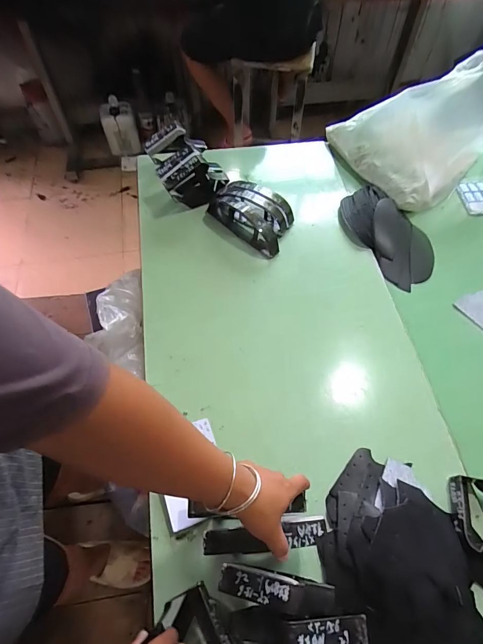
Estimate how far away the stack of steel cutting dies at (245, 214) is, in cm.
81.5
